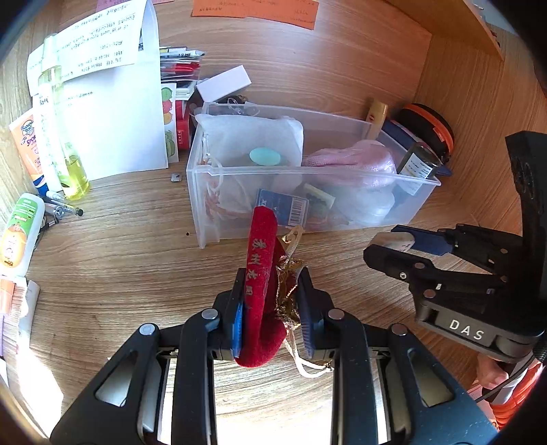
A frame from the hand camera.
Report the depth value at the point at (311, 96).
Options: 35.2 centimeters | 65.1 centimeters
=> 35.2 centimeters
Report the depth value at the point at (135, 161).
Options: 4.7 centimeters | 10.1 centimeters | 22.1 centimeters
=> 22.1 centimeters
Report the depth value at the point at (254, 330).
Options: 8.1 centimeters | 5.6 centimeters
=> 8.1 centimeters
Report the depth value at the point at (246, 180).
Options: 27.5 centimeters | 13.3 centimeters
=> 13.3 centimeters
